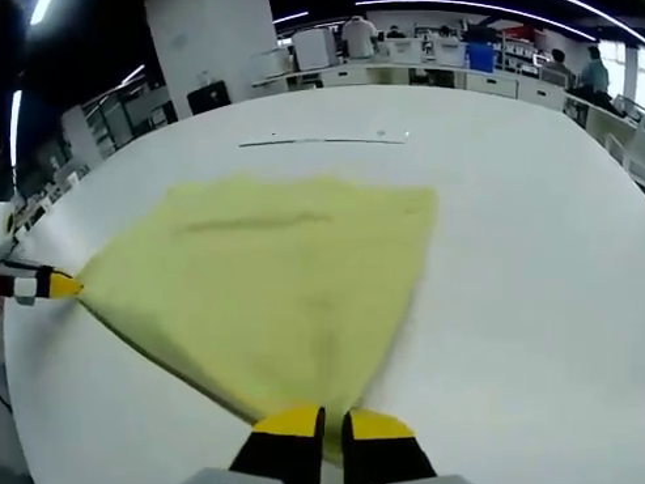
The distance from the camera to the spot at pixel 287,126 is 53 cm.
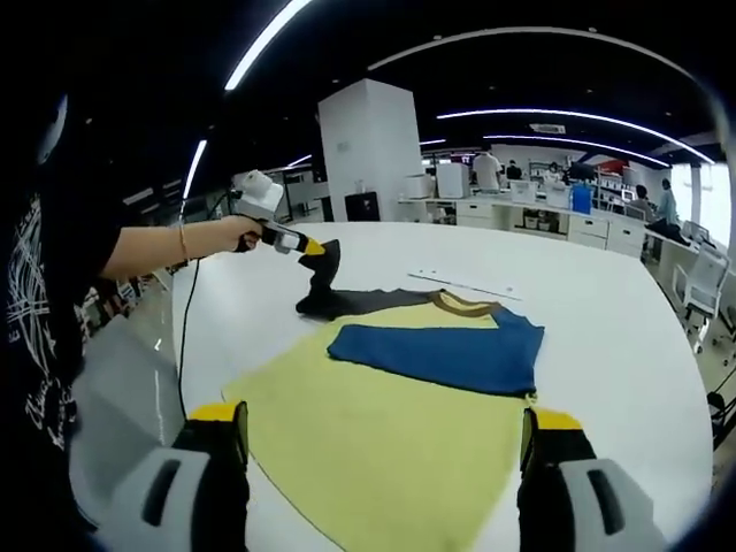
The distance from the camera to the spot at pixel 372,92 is 223 cm.
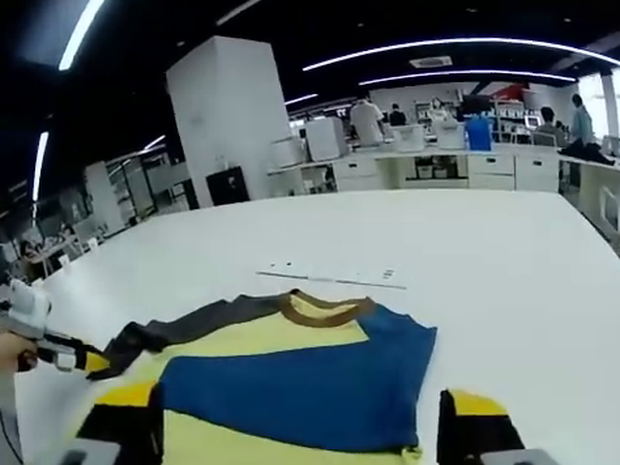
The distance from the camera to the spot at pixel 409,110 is 568 cm.
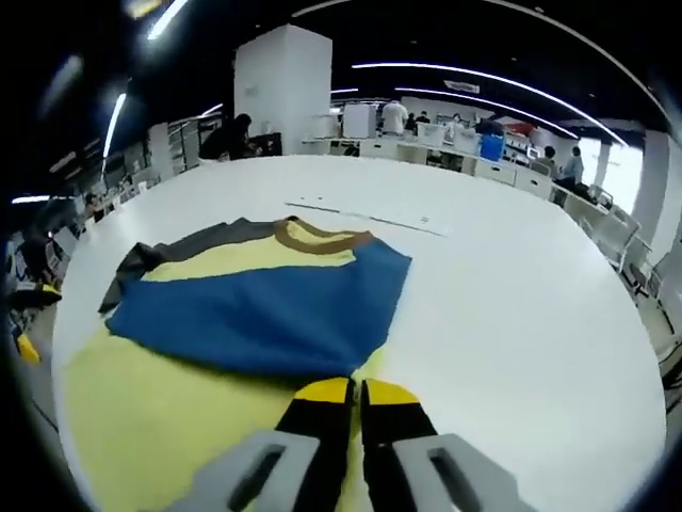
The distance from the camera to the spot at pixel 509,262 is 25 cm.
